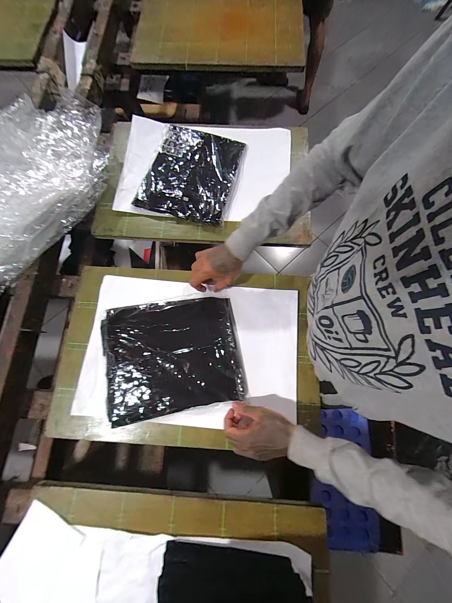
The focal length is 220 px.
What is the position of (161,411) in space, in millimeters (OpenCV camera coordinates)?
(-138, 235, 466)

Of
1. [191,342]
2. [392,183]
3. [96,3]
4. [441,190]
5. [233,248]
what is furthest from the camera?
[96,3]

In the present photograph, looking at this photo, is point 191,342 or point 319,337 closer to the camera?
point 319,337

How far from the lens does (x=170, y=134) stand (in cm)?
64.3

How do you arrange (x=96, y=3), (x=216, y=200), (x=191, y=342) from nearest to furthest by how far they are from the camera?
(x=191, y=342) → (x=216, y=200) → (x=96, y=3)

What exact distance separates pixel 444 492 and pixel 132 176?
881 millimetres

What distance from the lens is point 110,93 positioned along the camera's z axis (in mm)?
739

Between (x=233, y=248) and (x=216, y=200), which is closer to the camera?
(x=233, y=248)

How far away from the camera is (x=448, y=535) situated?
0.262m

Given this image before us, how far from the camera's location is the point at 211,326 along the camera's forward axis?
1.688ft

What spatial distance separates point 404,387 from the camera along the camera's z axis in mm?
240

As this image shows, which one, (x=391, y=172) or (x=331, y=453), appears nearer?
(x=391, y=172)

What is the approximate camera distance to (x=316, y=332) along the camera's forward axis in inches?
14.96

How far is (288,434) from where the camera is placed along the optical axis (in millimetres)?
389

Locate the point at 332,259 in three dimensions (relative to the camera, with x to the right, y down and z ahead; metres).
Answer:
(0.180, -0.072, 0.369)

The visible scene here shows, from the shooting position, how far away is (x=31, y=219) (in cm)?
49.4

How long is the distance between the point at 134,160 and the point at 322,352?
703 millimetres

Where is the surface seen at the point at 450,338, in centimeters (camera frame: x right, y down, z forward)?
(18.9, 3.1, 18.4)

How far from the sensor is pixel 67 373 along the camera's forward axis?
1.653 ft

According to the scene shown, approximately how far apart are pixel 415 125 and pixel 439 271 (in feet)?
0.513

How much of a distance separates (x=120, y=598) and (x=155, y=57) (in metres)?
1.432

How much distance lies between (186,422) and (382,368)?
15.42 inches

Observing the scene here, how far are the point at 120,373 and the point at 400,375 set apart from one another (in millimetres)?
492
